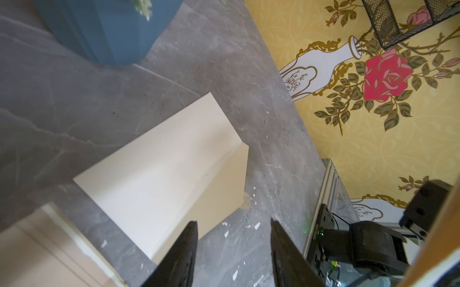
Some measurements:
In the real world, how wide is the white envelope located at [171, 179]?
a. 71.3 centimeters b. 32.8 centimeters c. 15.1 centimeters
c
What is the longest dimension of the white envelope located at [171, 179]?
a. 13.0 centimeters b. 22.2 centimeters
b
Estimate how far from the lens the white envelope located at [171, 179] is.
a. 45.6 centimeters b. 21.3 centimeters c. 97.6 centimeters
b
